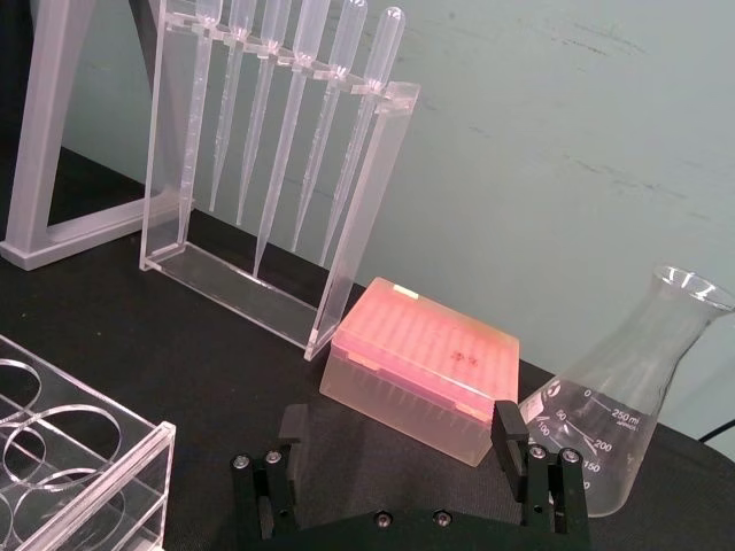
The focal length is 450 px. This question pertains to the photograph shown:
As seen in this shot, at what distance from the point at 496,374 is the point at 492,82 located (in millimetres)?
440

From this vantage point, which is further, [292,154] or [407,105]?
[292,154]

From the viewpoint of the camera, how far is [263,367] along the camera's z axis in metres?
0.298

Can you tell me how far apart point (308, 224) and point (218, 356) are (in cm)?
48.6

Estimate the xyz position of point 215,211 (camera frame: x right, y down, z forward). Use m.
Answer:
(-0.272, -0.116, 0.811)

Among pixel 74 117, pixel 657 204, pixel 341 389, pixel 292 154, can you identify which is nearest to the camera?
pixel 341 389

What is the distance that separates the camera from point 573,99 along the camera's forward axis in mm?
560

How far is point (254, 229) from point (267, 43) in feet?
1.810

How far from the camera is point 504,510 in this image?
0.263 meters

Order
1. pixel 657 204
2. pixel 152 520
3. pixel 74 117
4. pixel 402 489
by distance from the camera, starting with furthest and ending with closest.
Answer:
pixel 74 117 → pixel 657 204 → pixel 402 489 → pixel 152 520

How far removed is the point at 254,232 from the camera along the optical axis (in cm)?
79.2

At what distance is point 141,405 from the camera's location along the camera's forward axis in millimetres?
246

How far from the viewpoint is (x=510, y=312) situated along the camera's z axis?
699 mm

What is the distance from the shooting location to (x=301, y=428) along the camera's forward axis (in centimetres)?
15.0

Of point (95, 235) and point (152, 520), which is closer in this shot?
point (152, 520)

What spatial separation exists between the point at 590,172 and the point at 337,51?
45.5 cm

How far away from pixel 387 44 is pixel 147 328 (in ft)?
0.751

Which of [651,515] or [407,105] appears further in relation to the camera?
[651,515]

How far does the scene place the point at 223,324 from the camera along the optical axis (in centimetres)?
32.2

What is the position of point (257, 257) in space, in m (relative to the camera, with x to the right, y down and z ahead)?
(-0.080, -0.014, 0.334)

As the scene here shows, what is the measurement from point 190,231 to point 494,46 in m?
0.433

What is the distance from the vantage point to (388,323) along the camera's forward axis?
0.975 feet

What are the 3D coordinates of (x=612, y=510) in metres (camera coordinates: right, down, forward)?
(0.142, 0.135, 0.259)
